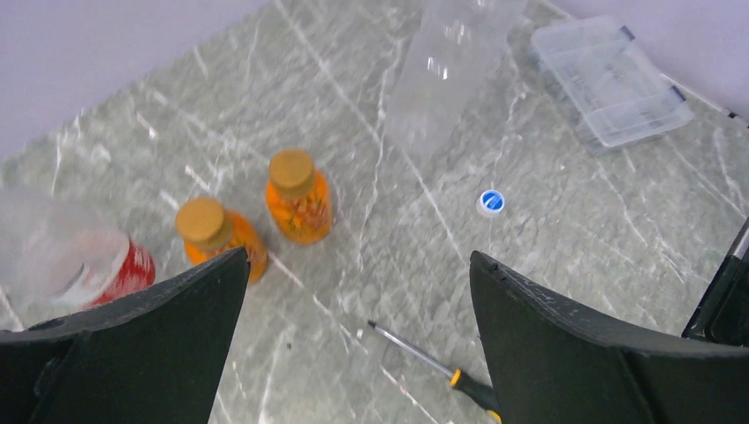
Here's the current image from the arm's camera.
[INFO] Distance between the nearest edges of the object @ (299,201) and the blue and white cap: 17.5 centimetres
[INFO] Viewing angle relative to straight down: 25 degrees
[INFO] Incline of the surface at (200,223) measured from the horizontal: 2 degrees
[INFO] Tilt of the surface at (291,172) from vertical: 87 degrees
